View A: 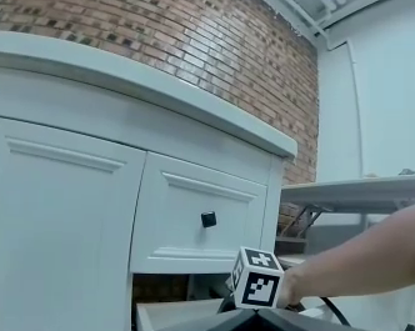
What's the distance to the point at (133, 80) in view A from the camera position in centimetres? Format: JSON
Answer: {"value_cm": 33.4}
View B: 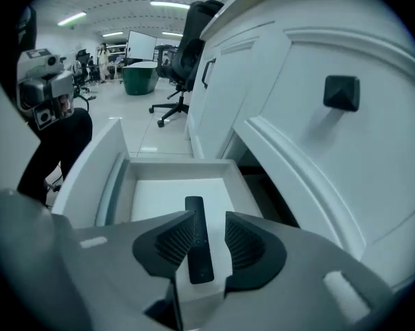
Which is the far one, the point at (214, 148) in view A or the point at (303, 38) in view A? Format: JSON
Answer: {"value": "point at (303, 38) in view A"}
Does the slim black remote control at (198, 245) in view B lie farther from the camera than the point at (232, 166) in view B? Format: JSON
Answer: {"value": false}
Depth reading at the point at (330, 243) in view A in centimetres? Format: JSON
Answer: {"value_cm": 96.3}
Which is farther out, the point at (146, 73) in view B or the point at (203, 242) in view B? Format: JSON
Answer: {"value": "point at (146, 73) in view B"}
